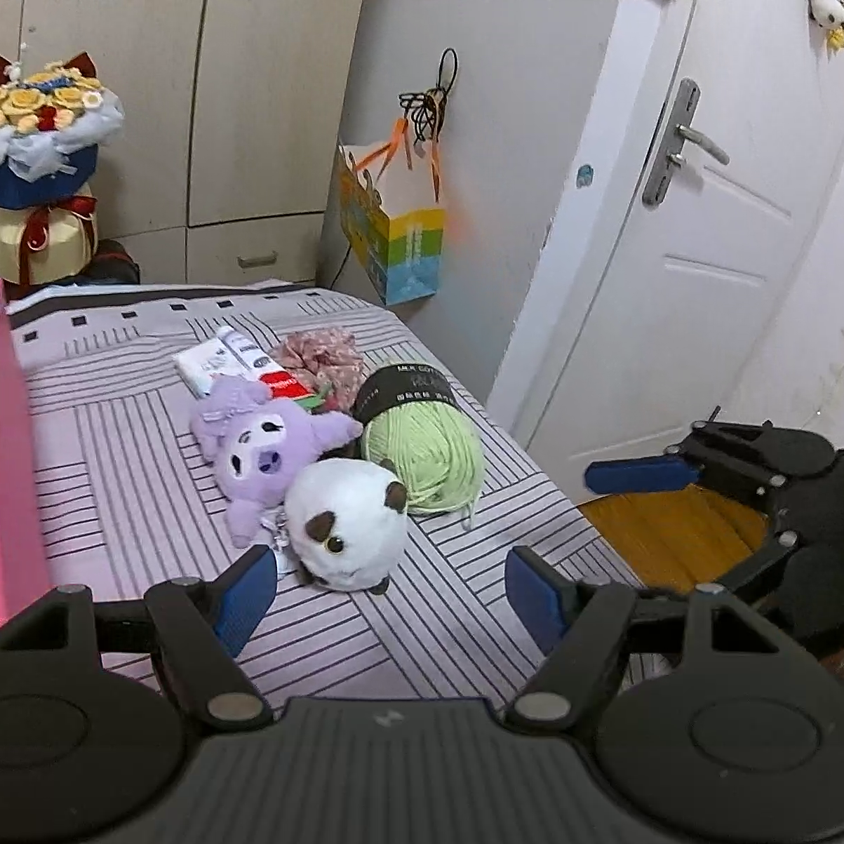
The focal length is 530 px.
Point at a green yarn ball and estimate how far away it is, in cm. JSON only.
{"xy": [422, 450], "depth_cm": 33.3}
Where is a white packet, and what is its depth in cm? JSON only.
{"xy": [208, 365], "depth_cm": 39.9}
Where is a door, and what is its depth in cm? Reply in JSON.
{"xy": [682, 232], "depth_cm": 78.2}
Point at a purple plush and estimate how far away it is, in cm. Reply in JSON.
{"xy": [257, 453], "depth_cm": 32.3}
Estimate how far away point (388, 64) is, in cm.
90.3
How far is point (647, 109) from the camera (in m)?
0.581
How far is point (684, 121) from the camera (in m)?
0.600
